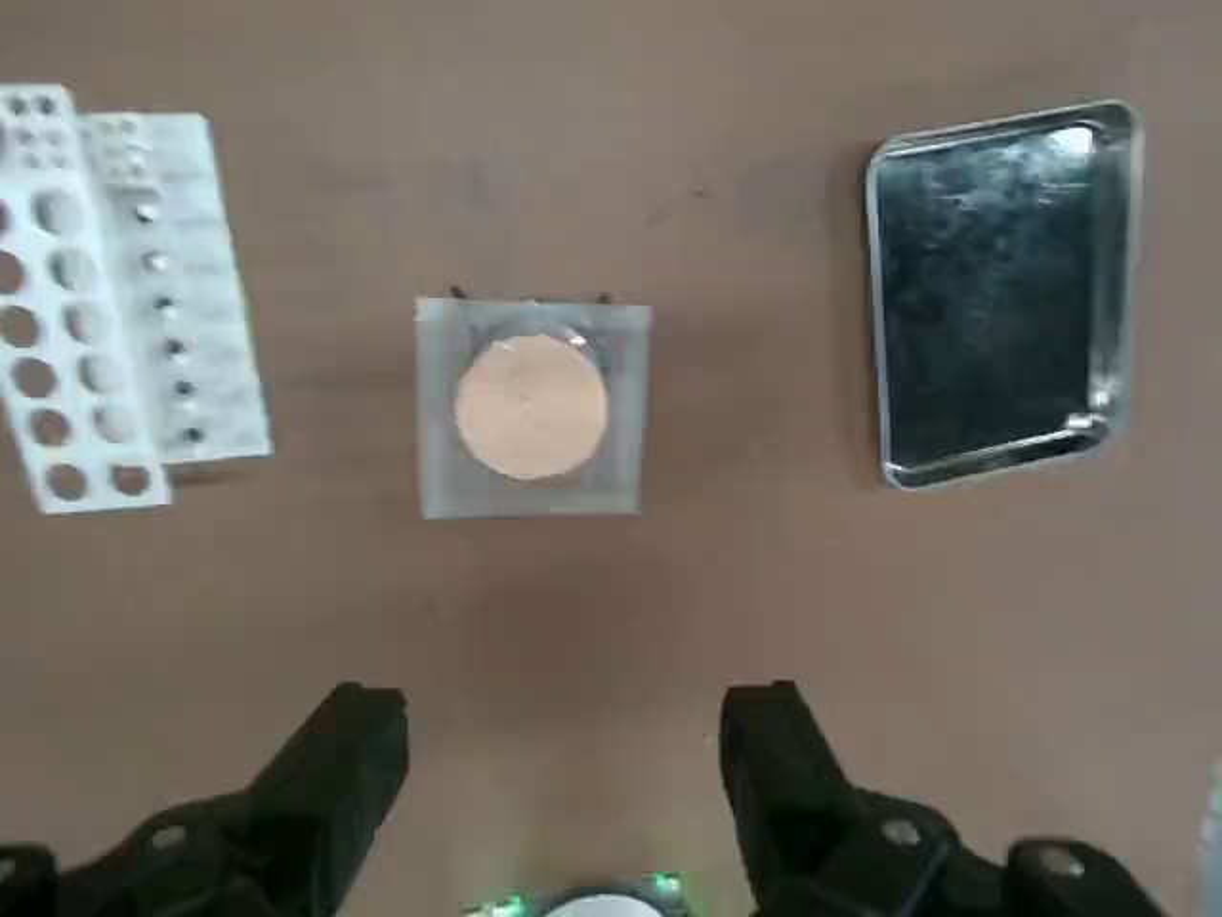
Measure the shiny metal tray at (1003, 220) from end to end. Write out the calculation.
Physical span ≈ 26.4 cm
Opposite edges: (1001, 121), (1020, 463)
Apparent span = √((1020 - 1001)² + (463 - 121)²) = 343 px
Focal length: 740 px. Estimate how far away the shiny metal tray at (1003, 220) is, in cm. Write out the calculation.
Depth = focal length · physical span / apparent span = 740 · 26.4 / 343 = 57.0 cm
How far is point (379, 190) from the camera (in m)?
0.48
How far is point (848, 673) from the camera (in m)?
0.66
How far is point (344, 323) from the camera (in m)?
0.51
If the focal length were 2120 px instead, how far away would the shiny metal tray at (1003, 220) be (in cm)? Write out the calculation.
Depth = focal length · physical span / apparent span = 2120 · 26.4 / 343 = 163.2 cm
